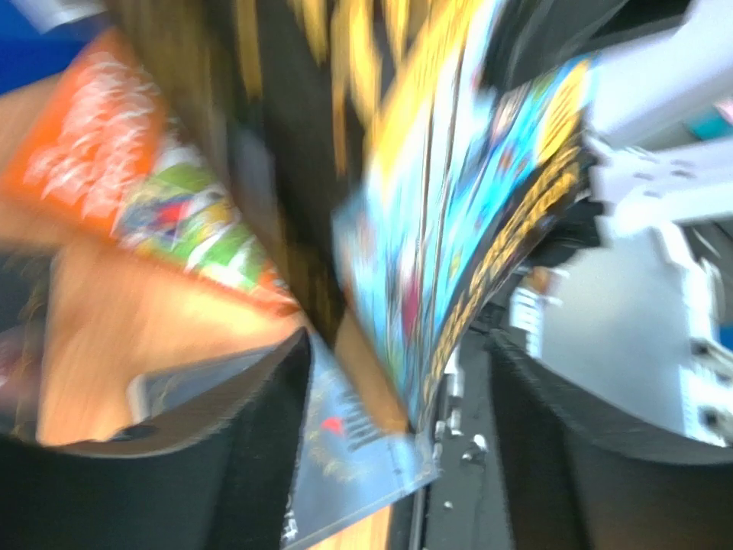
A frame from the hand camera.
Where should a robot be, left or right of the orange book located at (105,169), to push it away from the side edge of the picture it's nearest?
left
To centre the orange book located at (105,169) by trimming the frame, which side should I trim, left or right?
right
